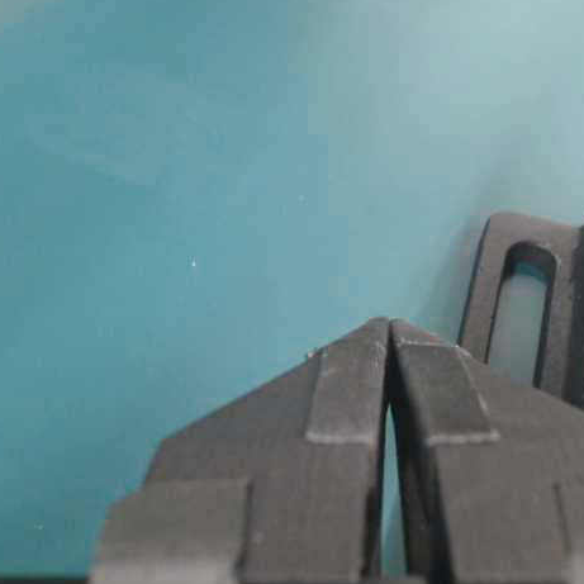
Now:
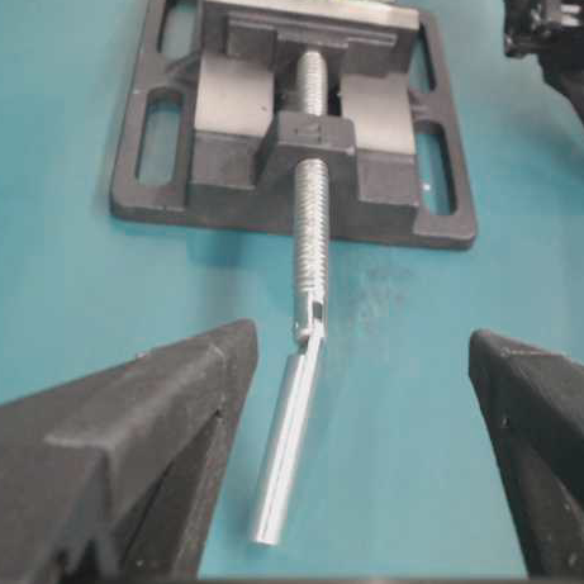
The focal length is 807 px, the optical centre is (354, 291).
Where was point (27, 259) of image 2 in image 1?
out of view
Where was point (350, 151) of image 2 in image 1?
out of view
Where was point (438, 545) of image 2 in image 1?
out of view
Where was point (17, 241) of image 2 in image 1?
out of view
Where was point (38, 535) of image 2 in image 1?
on the gripper
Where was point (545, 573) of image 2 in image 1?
on the gripper
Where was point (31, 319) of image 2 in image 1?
out of view
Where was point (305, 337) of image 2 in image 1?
out of view
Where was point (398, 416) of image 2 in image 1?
out of view
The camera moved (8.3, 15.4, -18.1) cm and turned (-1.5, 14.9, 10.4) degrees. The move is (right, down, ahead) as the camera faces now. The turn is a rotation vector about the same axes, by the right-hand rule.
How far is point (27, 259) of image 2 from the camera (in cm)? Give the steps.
In image 1: out of view, so can't triangulate
Depth: about 32.5 cm
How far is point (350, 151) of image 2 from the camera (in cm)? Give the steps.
In image 1: out of view, so can't triangulate
Depth: about 32.4 cm
